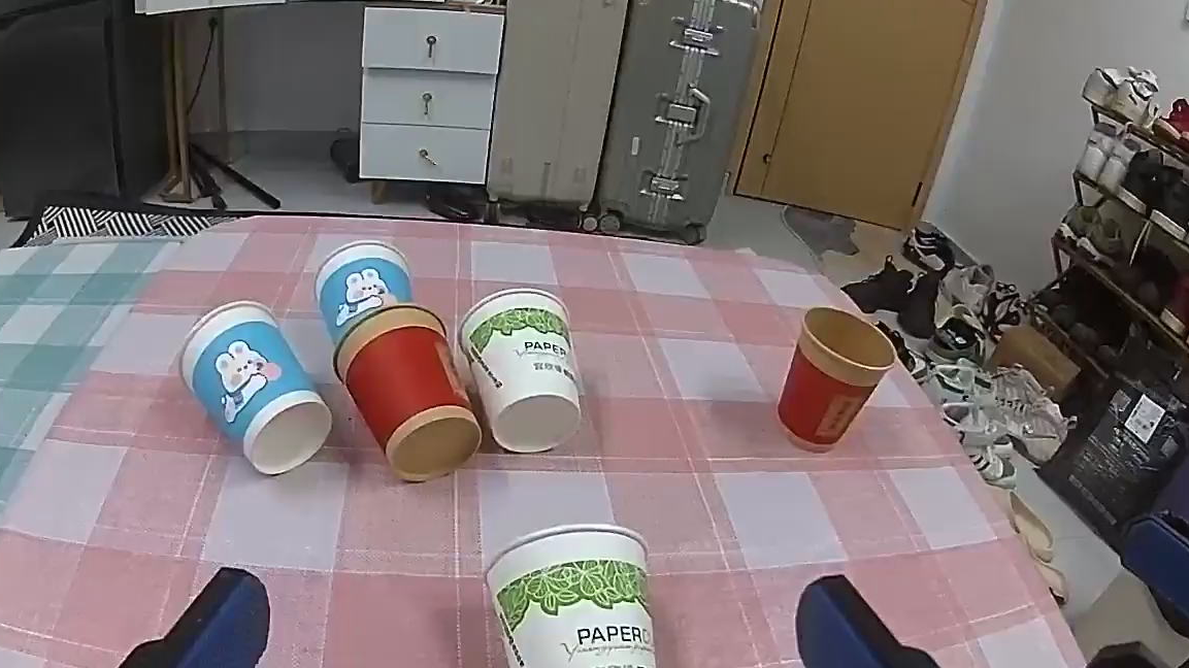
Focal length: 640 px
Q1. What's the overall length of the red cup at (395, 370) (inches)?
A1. 4.0 in

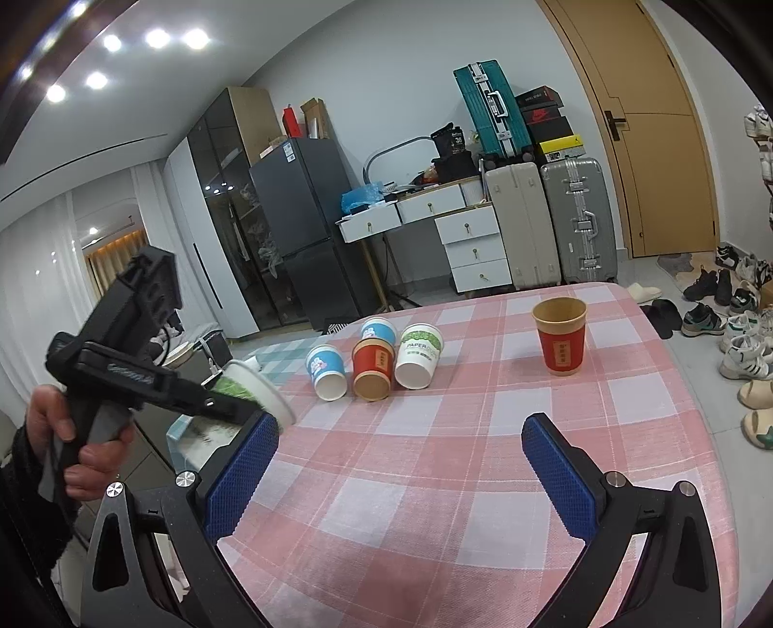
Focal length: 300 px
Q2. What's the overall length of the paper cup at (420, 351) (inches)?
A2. 4.1 in

